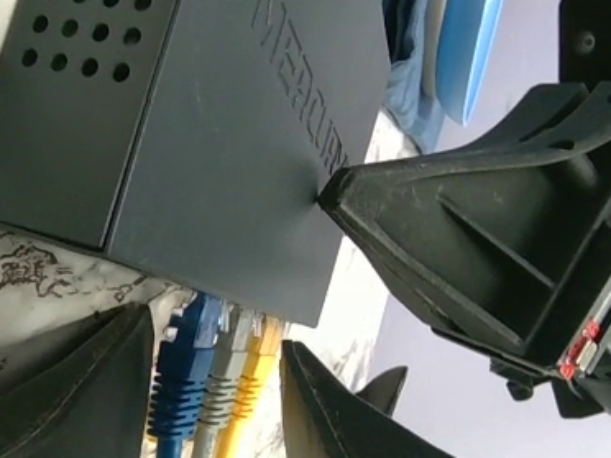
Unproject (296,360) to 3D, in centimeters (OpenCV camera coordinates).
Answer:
(-0.2, 2.6, 12.8)

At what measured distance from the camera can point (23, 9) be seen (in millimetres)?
89

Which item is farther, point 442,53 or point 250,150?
point 442,53

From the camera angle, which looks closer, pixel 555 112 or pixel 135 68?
pixel 135 68

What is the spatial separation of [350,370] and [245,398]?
371 mm

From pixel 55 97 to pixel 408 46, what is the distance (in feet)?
0.79

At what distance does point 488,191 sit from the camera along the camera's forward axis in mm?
205

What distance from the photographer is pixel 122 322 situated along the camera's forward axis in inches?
5.02

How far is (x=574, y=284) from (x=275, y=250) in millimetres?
108

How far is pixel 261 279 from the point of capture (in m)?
0.15

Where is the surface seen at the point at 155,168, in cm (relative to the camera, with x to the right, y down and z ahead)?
(-2.1, -0.8, 8.8)

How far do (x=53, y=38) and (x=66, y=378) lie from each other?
0.171 ft

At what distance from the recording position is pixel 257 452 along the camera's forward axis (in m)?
0.30

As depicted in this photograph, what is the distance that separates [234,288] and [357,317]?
385 millimetres

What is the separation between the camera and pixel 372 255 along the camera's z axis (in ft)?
0.65

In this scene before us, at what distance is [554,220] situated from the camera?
0.22 m

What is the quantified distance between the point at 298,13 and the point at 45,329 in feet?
0.26

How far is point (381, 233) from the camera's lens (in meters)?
0.18

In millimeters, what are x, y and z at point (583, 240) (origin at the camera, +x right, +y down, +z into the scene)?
(87, 4, 214)

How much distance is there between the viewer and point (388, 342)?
0.75m

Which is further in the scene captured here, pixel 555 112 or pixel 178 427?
pixel 555 112

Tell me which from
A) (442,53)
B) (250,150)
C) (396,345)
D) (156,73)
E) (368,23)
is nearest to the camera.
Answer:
(156,73)

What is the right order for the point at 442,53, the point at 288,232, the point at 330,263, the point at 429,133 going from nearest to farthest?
the point at 288,232 < the point at 330,263 < the point at 442,53 < the point at 429,133
